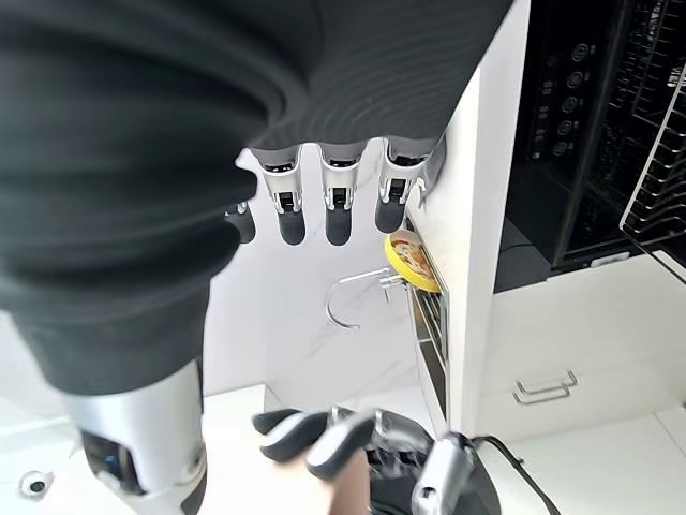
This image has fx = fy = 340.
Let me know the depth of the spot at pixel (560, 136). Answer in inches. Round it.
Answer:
15 inches
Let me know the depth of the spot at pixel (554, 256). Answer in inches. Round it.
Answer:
21 inches
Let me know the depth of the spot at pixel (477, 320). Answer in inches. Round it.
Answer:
23 inches
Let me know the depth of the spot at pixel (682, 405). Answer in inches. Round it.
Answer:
41 inches
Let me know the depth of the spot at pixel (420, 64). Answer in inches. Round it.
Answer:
3 inches
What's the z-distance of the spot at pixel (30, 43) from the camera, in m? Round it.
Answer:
0.04 metres
